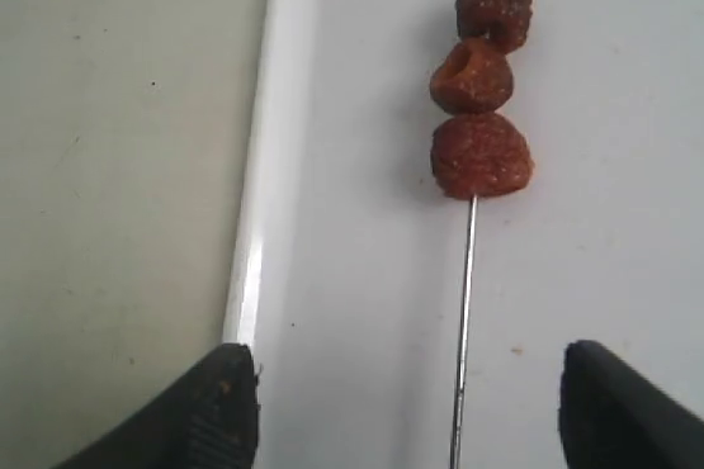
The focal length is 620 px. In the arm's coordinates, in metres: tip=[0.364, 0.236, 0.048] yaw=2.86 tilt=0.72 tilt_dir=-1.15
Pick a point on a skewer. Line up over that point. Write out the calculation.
Skewer: at (461, 380)
Where the gripper would land: (521, 369)
Error right in the picture ~ -0.019 m
Error up in the picture ~ -0.004 m
Picture right, in the arm's axes = (cos(yaw), sin(yaw)) = (cos(2.86), sin(2.86)) = (-0.961, 0.278)
Picture up, in the arm's axes = (-sin(yaw), cos(yaw)) = (-0.278, -0.961)
Move = error right * picture right + error up * picture up = -0.019 * (-0.961, 0.278) + (-0.004) * (-0.278, -0.961) = (0.019, -0.001) m
Goal = tip + move = (0.364, 0.236) + (0.019, -0.001) = (0.383, 0.235) m
Length of the move = sqrt(0.019**2 + (-0.001)**2) = 0.019 m
Lined up before the move (within 0.02 m)? 0.019 < 0.02, so yes
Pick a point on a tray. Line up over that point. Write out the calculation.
Tray: at (655, 238)
Where the gripper would land: (521, 369)
Error right in the picture ~ 0.036 m
Error up in the picture ~ 0.037 m
Picture right, in the arm's axes = (cos(yaw), sin(yaw)) = (cos(2.86), sin(2.86)) = (-0.961, 0.278)
Picture up, in the arm's axes = (-sin(yaw), cos(yaw)) = (-0.278, -0.961)
Move = error right * picture right + error up * picture up = 0.036 * (-0.961, 0.278) + 0.037 * (-0.278, -0.961) = (-0.045, -0.026) m
Goal = tip + move = (0.364, 0.236) + (-0.045, -0.026) = (0.319, 0.210) m
Length of the move = sqrt((-0.045)**2 + (-0.026)**2) = 0.052 m
Lined up before the move (within 0.02 m)? 0.052 >= 0.02, so no
